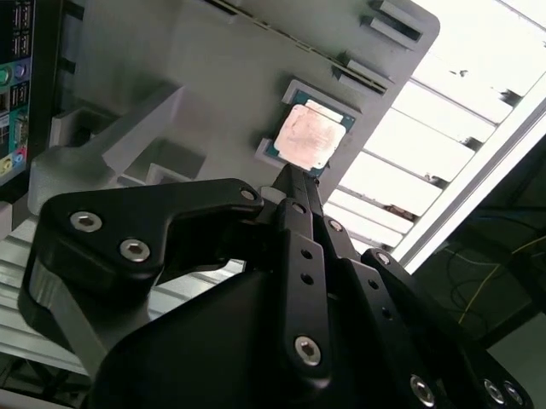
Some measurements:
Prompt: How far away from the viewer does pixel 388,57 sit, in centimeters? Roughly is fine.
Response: I'd say 23 centimeters.

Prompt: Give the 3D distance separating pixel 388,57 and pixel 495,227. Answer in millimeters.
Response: approx 1268 millimeters

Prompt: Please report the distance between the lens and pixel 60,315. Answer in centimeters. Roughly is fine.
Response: Maybe 7 centimeters.

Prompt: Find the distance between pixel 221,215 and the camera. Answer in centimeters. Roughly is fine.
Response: Close to 10 centimeters.

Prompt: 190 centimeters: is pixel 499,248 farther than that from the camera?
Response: no

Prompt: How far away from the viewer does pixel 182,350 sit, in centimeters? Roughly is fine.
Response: The camera is 6 centimeters from pixel 182,350.

